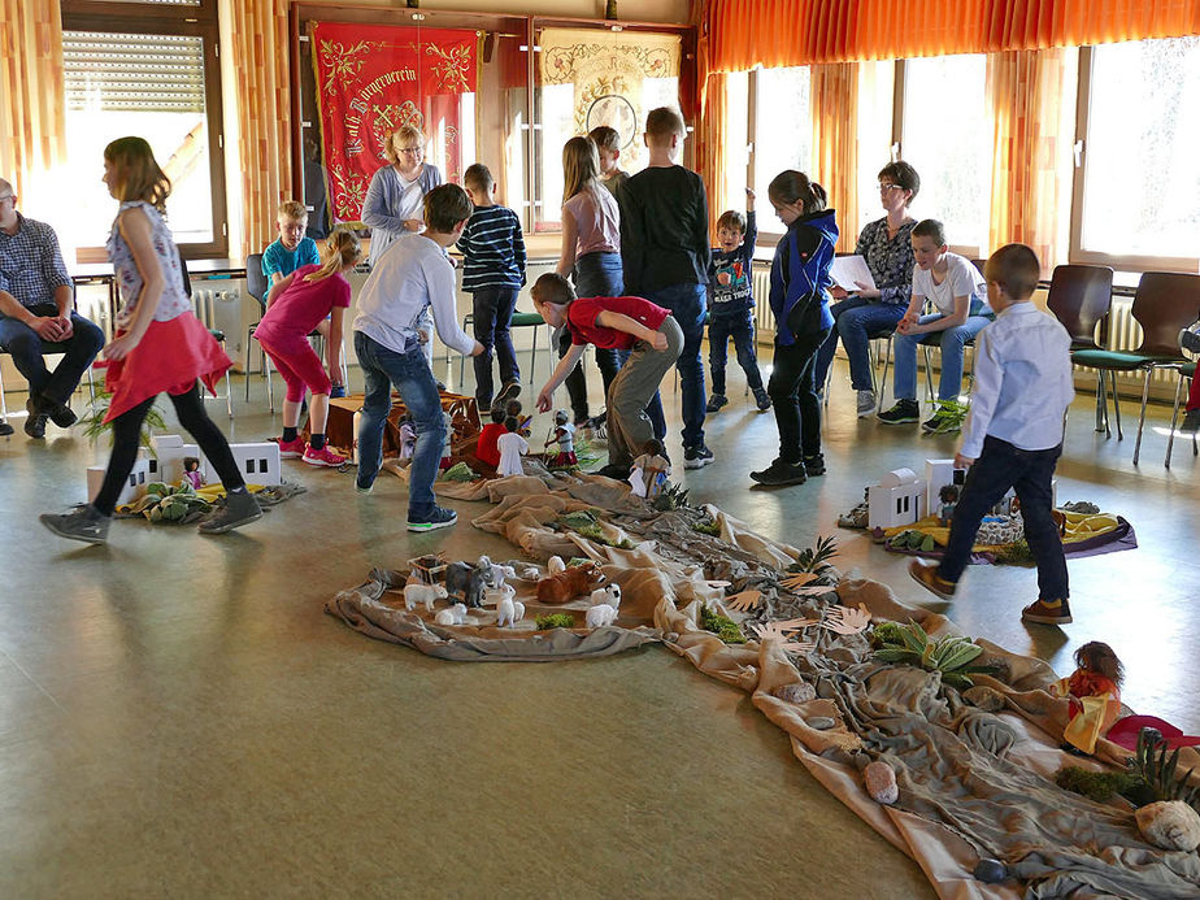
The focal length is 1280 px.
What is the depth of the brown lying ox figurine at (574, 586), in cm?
433.6
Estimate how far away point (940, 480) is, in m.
5.324
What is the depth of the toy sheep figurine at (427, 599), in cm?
422.3
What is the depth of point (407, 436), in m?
6.359
